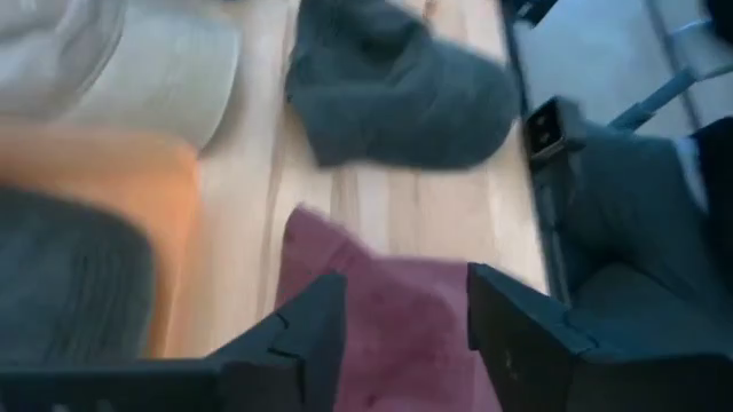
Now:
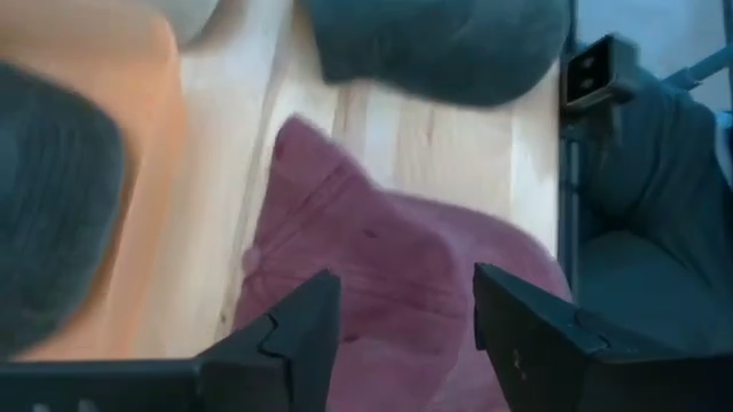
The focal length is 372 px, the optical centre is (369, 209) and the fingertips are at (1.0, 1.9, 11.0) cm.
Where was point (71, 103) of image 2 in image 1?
[106, 223]
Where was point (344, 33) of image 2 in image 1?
[332, 128]
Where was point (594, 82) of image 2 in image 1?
[551, 137]
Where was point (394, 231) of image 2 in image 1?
[395, 293]
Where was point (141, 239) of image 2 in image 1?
[174, 334]
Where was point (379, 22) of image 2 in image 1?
[360, 114]
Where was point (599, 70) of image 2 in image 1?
[551, 127]
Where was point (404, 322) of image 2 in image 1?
[416, 375]
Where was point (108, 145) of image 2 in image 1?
[140, 254]
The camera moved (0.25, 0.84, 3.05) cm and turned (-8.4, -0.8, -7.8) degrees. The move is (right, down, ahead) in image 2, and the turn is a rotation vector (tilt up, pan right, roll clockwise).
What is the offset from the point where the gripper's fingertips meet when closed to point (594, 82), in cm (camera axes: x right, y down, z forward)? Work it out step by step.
Same point in image 1: (551, 137)
Lens distortion: small
Corrected for the turn = (551, 137) rotated by (8.4, 0.8, 7.8) degrees = (576, 105)
Disparity in y = 105 - 82 = 23 px
Pixels from centre = 105 - 209 = -104 px
Depth = (focal length * move down - pixels from centre * move ahead) / disparity = (372 * 0.84 - (-104) * 3.05) / 23 = (312.48 - (-317.2)) / 23 = 629.68 / 23 = 27.4 cm
Right of the camera ~ 16.8 cm
Down from the camera ~ -9.4 cm
Offset = (right, down, depth) - fingertips = (16.8, -9.4, 27.4) - (1.0, 1.9, 11.0) = (15.8, -11.3, 16.4) cm
Between the fingers? no
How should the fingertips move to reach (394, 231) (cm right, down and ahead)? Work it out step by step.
Same point in image 1: (395, 293)
Lens distortion: small
Corrected for the turn = (395, 293) rotated by (8.4, 0.8, 7.8) degrees = (392, 240)
Disparity in y = 240 - 231 = 9 px, too small to triangulate
Depth by eye ~ 18.7 cm
Right of the camera = (x - centre x) * depth / focal length = (394 - 369) * 18.7 / 372 = 1.3 cm
Down from the camera = (y - centre y) * depth / focal length = (231 - 209) * 18.7 / 372 = 1.1 cm
Offset = (right, down, depth) - fingertips = (1.3, 1.1, 18.7) - (1.0, 1.9, 11.0) = (0.3, -0.8, 7.7) cm
Between the fingers? no
